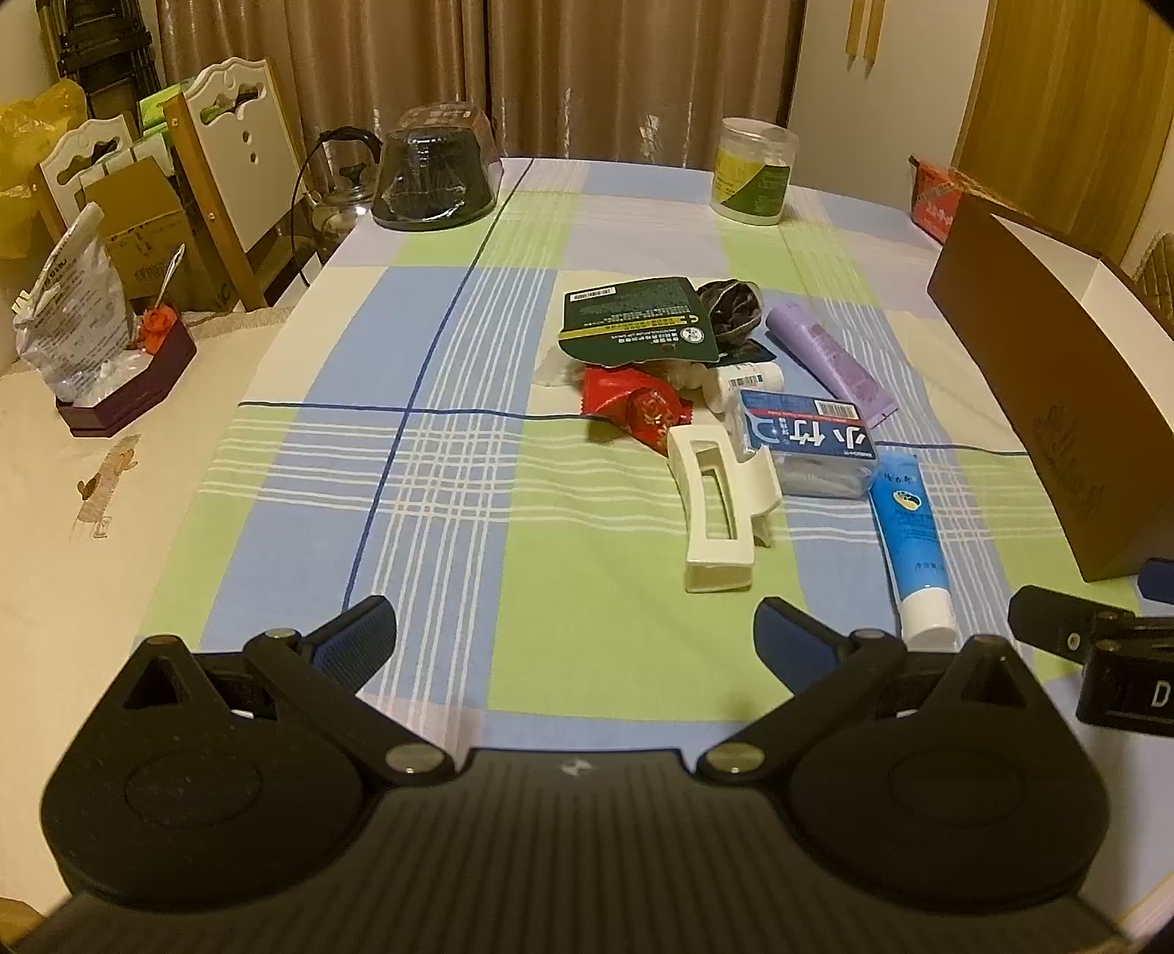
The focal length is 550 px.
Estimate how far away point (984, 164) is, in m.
0.545
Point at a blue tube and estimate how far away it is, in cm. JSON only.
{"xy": [899, 494], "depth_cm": 27.2}
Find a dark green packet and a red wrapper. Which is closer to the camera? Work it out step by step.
Dark green packet: at (650, 319), depth ≈ 32.6 cm
Red wrapper: at (637, 402), depth ≈ 29.5 cm
Depths: 29.5 < 32.6
Answer: red wrapper
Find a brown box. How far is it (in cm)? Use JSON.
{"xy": [144, 227], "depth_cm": 72.2}
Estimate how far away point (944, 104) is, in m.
0.547
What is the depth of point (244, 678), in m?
0.078
